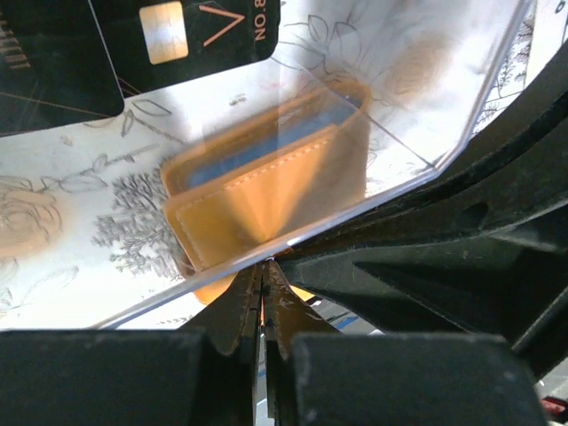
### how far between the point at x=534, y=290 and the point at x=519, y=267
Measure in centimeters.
Around 0.8 centimeters

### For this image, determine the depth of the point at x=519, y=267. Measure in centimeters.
Around 10.5 centimeters

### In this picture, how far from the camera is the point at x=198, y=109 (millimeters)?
Around 109 millimeters

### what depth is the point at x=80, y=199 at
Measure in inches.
Around 4.2 inches

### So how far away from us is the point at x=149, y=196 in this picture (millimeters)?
Around 119 millimeters

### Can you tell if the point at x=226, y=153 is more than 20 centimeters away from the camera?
Nope

